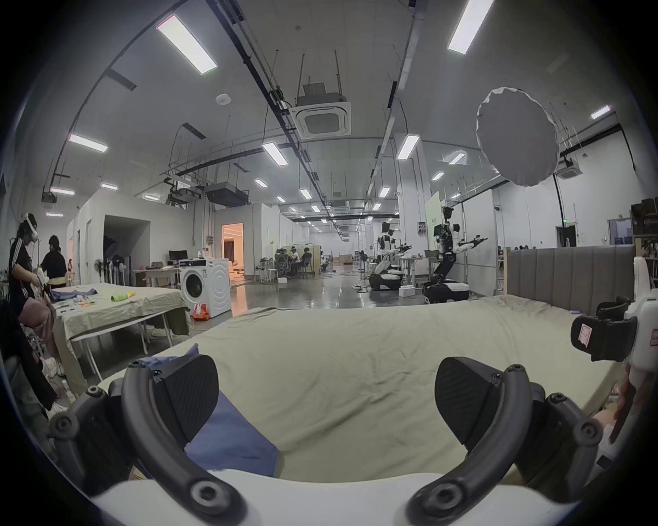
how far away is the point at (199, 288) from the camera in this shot 2.42 m.
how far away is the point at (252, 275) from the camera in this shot 7.55 m.
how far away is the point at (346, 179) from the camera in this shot 9.53 m.
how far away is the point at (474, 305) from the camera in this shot 1.03 m.
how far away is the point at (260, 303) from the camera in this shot 3.56 m.
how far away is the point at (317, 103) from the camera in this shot 2.56 m.
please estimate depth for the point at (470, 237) 3.07 m.
